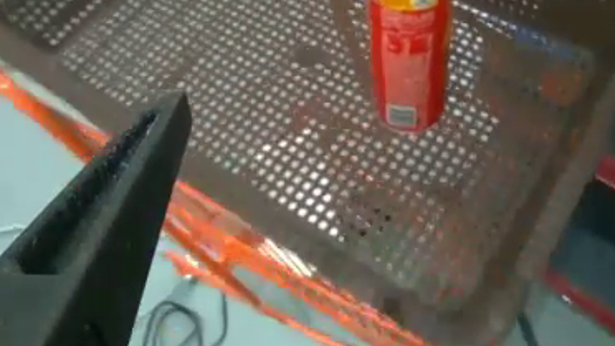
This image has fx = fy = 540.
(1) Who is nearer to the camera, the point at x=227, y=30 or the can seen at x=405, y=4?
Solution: That's the can seen at x=405, y=4.
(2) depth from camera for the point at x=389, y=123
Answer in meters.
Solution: About 0.50 meters.
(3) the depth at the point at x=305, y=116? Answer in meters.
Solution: 0.54 meters from the camera.
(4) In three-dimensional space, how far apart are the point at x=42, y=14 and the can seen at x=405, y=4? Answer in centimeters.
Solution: It comes to 41 centimeters.
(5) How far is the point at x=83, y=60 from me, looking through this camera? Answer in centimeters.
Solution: About 60 centimeters.
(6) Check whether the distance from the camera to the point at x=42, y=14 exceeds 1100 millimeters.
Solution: no
